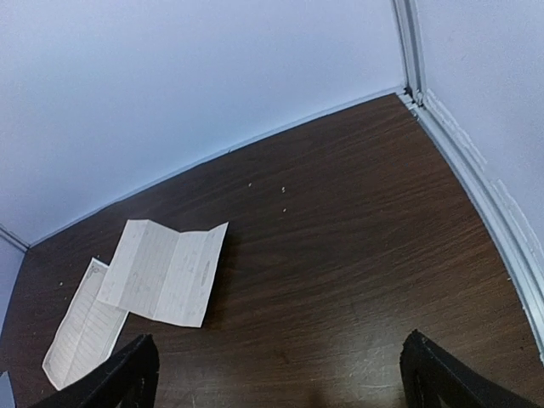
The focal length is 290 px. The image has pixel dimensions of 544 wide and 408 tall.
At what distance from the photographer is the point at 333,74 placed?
0.438 m

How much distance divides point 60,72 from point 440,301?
2.072 feet

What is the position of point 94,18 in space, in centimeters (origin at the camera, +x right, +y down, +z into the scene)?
(-27.7, -28.0, 31.7)

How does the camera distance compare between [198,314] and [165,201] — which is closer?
[198,314]

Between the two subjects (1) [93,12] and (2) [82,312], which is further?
(2) [82,312]

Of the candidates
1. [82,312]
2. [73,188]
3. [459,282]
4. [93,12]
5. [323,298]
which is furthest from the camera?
[73,188]

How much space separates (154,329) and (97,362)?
0.427ft

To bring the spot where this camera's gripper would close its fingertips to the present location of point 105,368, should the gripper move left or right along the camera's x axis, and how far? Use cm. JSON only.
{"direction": "left", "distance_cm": 5.2}

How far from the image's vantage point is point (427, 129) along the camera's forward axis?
361 mm

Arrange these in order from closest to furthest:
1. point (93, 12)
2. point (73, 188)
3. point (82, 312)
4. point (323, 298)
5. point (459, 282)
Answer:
point (459, 282) < point (323, 298) < point (93, 12) < point (82, 312) < point (73, 188)

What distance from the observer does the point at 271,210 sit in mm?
383

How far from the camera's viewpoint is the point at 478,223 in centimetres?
25.7

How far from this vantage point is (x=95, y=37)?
0.341 metres

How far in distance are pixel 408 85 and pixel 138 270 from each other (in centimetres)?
52.8

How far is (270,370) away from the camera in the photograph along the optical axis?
25.7 centimetres

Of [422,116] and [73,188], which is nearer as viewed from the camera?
[422,116]

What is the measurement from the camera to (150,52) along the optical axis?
0.378 meters

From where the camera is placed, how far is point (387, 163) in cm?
35.4

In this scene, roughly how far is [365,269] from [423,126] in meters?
0.229

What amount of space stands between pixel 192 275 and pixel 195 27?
355mm

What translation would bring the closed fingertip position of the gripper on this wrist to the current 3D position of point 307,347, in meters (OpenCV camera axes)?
(0.029, 0.088, 0.166)

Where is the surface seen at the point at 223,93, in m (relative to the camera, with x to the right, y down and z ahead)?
(-0.087, -0.179, 0.450)

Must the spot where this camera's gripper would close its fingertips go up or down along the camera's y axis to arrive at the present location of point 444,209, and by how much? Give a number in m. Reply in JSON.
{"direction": "up", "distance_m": 0.046}

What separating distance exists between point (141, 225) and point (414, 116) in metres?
0.443

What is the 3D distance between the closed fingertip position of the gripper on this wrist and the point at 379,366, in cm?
18.5

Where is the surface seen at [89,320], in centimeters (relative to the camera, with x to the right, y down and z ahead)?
(-31.2, 19.9, 38.6)

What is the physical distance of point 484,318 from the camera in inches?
7.98
